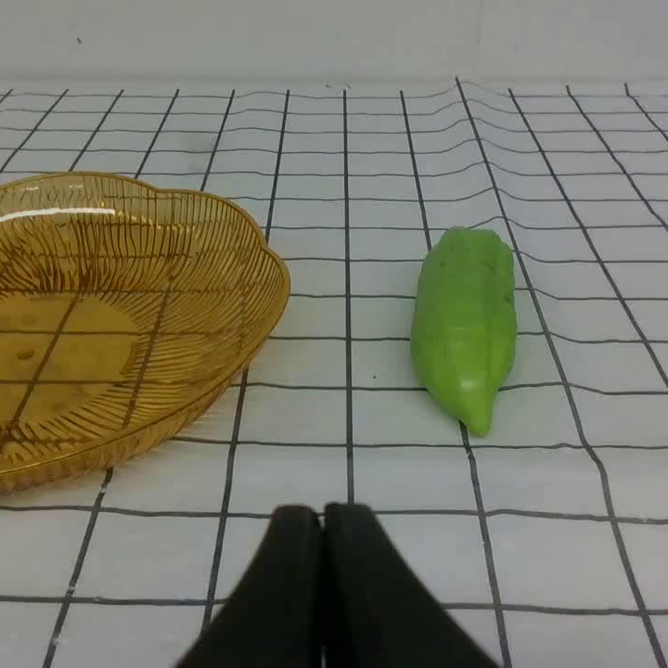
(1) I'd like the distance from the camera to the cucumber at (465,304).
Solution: 35.9 cm
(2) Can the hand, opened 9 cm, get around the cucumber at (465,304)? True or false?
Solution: true
